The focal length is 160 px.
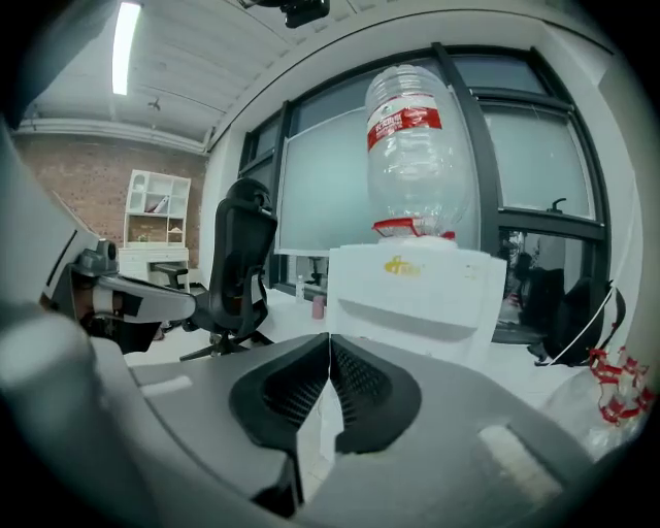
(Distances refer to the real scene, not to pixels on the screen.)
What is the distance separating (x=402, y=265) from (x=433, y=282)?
4.9cm

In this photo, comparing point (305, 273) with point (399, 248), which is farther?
point (305, 273)

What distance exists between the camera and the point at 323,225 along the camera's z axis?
46.87 inches

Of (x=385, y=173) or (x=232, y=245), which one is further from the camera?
(x=232, y=245)

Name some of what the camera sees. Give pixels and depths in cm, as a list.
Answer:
- dispenser [413, 289]: 20.6 cm

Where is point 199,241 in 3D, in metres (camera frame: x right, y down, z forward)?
(-2.218, -0.307, 2.200)

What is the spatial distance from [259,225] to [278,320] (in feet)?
2.068

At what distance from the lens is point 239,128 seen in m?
1.662

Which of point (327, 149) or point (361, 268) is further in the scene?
point (327, 149)

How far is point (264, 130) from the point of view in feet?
5.671

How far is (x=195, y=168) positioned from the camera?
1.977 metres

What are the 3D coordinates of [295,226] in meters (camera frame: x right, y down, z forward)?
(-0.306, -0.299, 1.358)

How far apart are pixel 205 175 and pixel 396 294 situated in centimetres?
332.1

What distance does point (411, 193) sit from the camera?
0.250 m

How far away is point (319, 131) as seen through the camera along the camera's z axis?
1.169m

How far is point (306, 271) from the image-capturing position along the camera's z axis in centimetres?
141.7

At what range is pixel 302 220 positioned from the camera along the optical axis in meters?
1.307

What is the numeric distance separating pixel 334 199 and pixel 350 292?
993 mm
